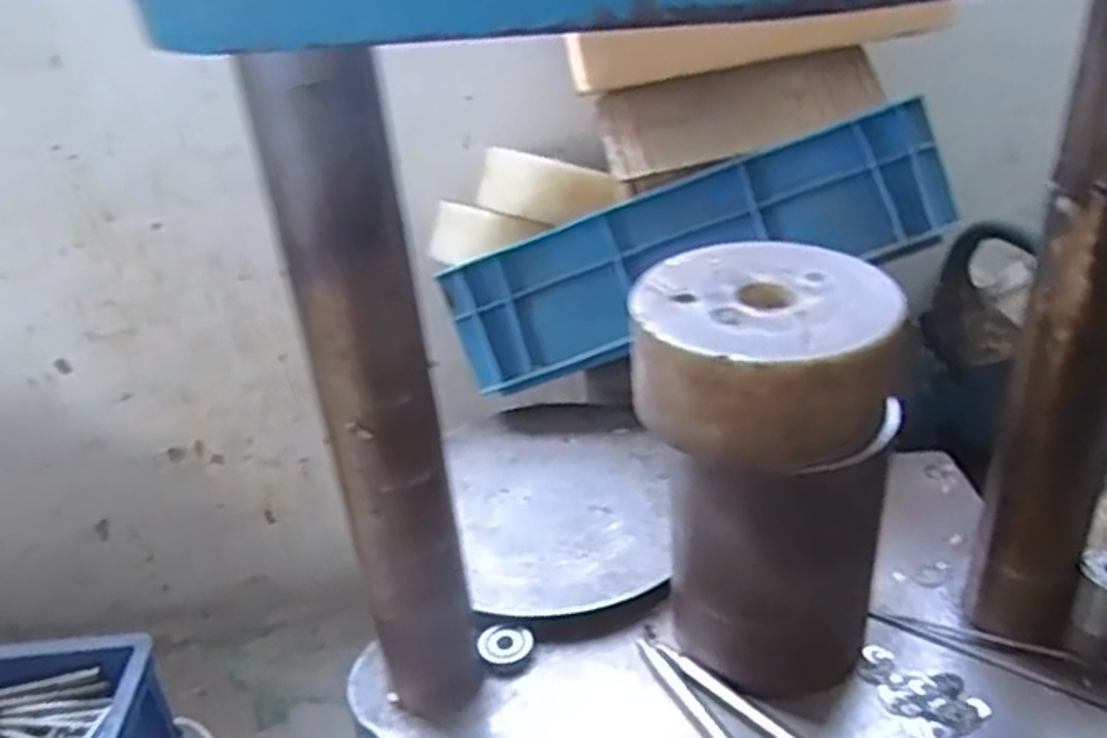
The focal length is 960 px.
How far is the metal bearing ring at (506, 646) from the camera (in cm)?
66.4
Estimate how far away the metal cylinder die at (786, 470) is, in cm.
60.6
